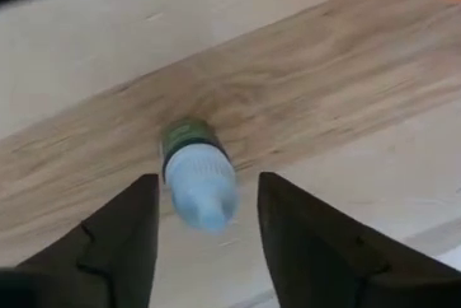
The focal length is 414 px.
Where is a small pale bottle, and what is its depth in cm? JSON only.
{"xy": [197, 169], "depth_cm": 9.9}
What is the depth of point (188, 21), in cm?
12.6
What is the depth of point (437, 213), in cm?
14.8
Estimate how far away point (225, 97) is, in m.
0.133
